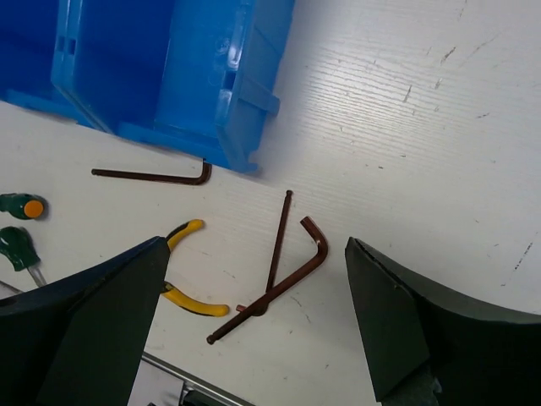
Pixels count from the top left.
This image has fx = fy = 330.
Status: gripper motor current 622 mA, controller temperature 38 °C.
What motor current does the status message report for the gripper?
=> The gripper motor current is reported as 622 mA.
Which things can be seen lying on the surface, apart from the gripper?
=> Blue plastic bins, hex keys, yellow-and-black handles, green-handled tools
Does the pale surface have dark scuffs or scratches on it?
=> Yes, several dark marks.
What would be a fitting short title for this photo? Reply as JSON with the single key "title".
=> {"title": "Hand tools beside a blue bin on a worktop"}
